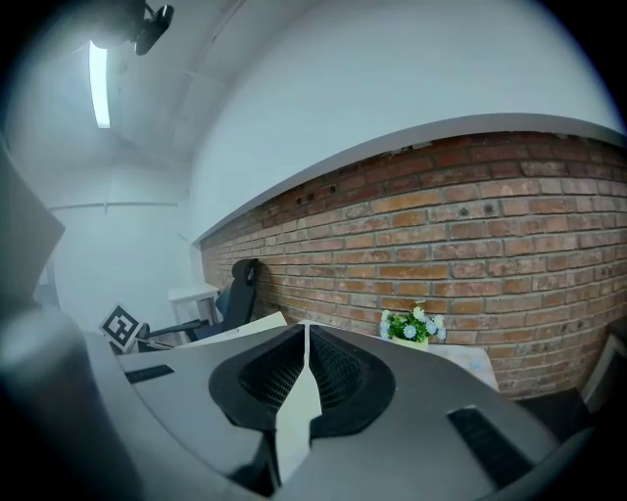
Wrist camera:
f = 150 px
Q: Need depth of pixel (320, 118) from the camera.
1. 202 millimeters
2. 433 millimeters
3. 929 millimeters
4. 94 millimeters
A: 2.
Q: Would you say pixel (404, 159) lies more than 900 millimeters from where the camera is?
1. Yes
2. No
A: 2.
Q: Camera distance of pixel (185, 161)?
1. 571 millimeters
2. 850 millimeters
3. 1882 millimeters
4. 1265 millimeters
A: 3.
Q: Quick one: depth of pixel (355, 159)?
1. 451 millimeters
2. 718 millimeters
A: 1.
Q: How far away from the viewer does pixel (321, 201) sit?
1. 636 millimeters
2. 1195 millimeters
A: 1.
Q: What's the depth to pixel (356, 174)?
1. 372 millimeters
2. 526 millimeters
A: 2.
